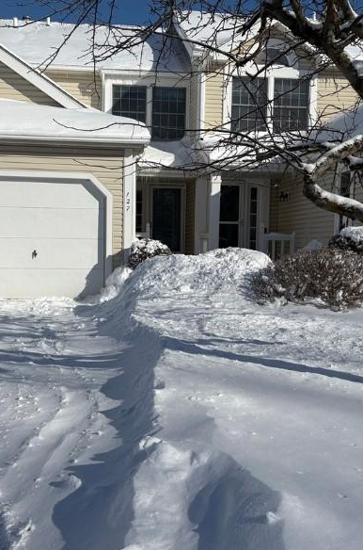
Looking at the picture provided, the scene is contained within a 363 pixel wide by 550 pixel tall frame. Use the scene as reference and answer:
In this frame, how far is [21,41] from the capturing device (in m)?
17.5

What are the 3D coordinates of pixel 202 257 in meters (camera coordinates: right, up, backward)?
(0.39, 0.32, -10.72)

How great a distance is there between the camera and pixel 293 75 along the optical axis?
15850mm

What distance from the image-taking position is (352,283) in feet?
26.6

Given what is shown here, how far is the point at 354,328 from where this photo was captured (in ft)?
23.0

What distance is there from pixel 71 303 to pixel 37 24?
1023 cm

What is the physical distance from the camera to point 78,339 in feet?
25.6

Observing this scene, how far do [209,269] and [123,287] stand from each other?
6.13 ft

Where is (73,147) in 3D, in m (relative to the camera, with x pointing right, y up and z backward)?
(-2.23, 2.63, -12.04)

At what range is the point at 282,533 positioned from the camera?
226cm

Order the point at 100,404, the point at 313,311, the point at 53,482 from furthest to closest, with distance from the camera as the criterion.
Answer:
the point at 313,311 → the point at 100,404 → the point at 53,482

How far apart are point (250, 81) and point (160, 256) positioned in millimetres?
6442

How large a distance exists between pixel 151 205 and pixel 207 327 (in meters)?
9.95

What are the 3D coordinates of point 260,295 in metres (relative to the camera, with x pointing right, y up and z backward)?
(1.19, -0.31, -8.83)

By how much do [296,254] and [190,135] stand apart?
24.5ft

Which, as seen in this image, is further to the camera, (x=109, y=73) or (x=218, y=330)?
(x=109, y=73)

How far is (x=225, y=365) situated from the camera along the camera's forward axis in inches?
208

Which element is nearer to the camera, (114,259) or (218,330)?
(218,330)

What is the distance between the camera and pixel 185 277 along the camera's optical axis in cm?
1003

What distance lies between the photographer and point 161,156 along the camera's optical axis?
14934mm

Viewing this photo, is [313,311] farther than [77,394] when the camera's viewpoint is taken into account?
Yes

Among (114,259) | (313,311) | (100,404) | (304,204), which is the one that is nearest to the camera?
(100,404)

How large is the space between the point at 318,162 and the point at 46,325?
5.72 metres
